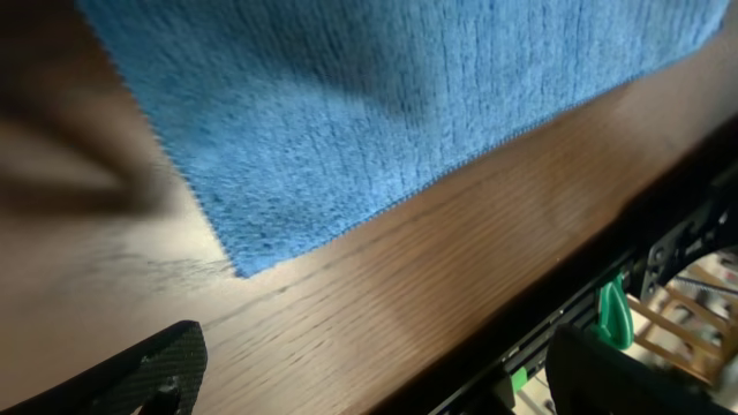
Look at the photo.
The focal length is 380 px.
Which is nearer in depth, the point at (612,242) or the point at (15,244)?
point at (15,244)
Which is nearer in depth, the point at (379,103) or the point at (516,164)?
point at (379,103)
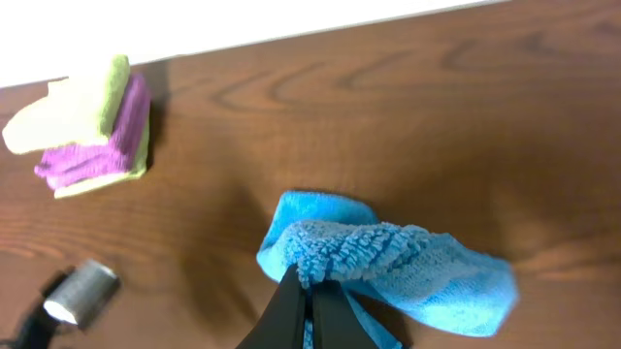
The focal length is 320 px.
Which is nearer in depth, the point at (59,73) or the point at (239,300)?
point at (239,300)
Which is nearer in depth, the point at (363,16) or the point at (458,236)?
point at (458,236)
